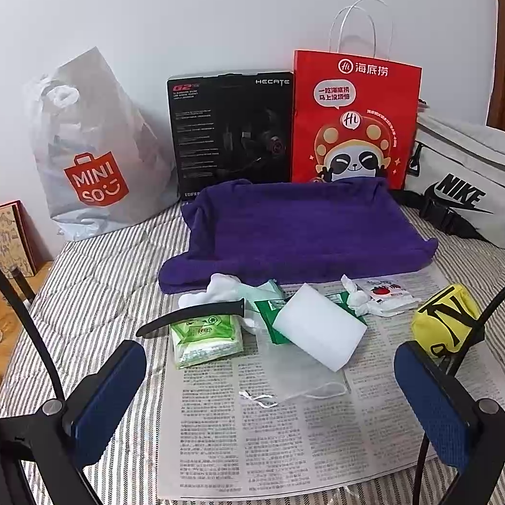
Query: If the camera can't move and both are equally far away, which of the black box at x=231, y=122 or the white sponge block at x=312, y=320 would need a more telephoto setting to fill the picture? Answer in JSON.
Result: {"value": "the white sponge block"}
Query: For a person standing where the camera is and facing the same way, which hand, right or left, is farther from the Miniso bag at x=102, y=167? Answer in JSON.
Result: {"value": "right"}
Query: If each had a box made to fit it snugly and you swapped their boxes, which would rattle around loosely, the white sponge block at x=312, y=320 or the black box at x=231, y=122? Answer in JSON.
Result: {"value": "the white sponge block"}
